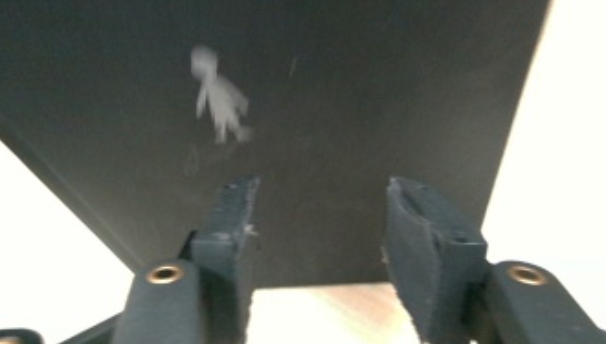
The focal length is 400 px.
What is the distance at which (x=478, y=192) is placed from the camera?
0.366 feet

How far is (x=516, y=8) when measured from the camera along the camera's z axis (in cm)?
8.3

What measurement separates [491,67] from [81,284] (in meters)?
0.212

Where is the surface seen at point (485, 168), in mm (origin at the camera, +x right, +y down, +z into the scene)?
(54, -1, 120)

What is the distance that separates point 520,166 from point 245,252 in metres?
0.173

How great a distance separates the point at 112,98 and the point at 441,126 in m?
0.086

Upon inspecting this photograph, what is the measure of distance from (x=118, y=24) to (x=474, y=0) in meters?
0.075

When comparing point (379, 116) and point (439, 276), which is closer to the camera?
point (439, 276)

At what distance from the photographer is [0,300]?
8.17 inches

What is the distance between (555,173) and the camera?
0.195 meters

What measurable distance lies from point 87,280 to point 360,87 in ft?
0.604

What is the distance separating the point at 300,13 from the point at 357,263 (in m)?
0.108

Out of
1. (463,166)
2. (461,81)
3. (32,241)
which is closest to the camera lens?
(461,81)

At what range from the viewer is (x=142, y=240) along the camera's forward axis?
147 mm

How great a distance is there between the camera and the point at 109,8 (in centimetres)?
8.4

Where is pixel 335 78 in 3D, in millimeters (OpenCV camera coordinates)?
(8, -22, 97)

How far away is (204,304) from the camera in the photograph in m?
0.068

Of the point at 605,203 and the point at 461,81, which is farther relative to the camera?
the point at 605,203

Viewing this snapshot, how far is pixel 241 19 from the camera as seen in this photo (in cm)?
8.6

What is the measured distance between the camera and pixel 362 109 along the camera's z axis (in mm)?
104

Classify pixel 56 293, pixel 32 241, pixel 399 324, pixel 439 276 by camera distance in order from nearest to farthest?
pixel 439 276
pixel 399 324
pixel 56 293
pixel 32 241

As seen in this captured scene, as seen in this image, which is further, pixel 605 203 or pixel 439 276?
pixel 605 203

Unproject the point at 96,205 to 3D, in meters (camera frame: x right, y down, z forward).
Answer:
(-0.072, 0.011, 0.135)
